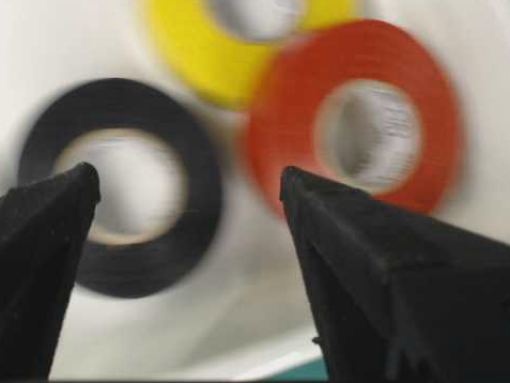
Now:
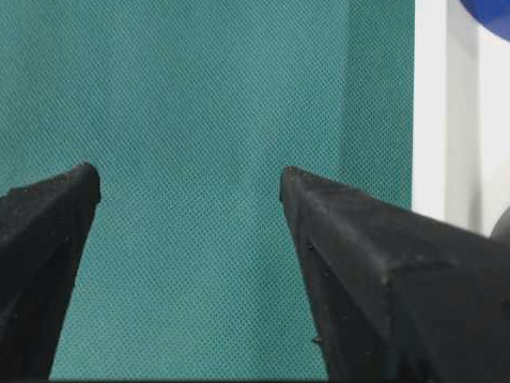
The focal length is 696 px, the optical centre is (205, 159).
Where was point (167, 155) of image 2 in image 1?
out of view
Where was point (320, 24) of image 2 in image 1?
out of view
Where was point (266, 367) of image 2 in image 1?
out of view
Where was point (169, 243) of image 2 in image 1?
out of view
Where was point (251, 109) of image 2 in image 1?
out of view
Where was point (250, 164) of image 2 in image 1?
out of view
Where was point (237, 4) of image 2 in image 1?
out of view
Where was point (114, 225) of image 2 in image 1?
out of view
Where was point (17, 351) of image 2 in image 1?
on the gripper
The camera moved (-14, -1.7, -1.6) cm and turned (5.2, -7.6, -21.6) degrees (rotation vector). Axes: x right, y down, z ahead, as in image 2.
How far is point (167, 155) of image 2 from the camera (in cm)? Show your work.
Match in image 1: out of view, so can't triangulate
Depth ~ 25.2 cm
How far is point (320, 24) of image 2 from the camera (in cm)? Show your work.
Match in image 1: out of view, so can't triangulate
Depth ~ 27.0 cm
